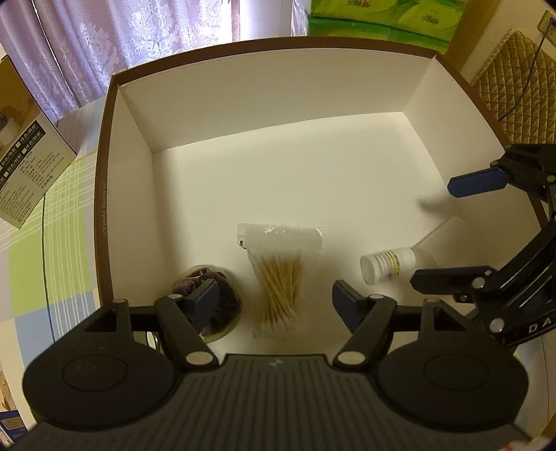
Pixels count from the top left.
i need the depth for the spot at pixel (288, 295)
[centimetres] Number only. 20.2
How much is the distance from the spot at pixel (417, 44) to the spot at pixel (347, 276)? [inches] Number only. 15.1
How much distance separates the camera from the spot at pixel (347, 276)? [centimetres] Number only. 22.9
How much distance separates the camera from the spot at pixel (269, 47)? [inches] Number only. 7.2
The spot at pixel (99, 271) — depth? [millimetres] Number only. 104
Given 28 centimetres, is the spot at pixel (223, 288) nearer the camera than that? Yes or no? yes
